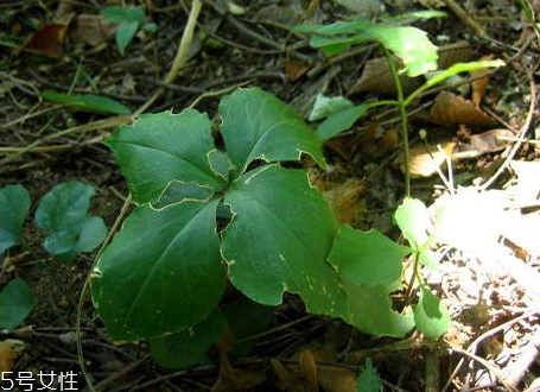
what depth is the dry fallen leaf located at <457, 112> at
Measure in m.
The depth is 0.617 m.
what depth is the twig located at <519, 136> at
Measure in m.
The depth is 0.602 m.
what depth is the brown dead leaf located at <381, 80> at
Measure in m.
The depth is 0.651 m.
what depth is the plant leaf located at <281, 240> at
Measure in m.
The depth is 0.481 m.
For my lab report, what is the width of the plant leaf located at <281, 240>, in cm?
Around 6.1 cm across.
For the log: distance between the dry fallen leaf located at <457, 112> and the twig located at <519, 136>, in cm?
Just about 4.4 cm.
